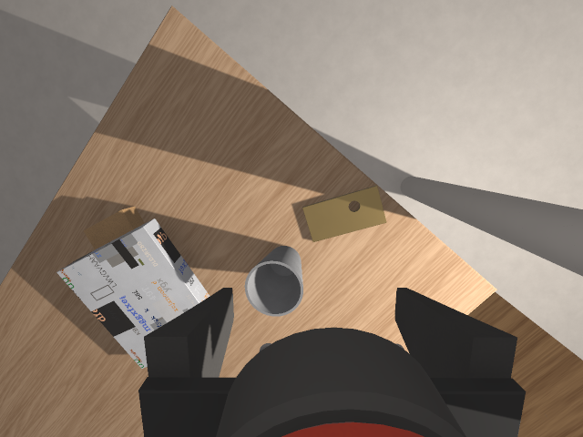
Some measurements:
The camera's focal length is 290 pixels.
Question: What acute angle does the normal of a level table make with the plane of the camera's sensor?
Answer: 77°

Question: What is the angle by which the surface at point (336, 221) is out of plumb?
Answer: 90°

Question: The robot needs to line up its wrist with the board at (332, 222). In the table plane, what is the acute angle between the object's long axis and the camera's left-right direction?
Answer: 17°

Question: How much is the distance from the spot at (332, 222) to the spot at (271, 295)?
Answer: 12 centimeters

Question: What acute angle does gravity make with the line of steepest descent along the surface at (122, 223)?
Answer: 89°

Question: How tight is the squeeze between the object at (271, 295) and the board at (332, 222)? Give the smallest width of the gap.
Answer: 3 centimeters

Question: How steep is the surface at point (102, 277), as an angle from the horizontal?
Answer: 10°

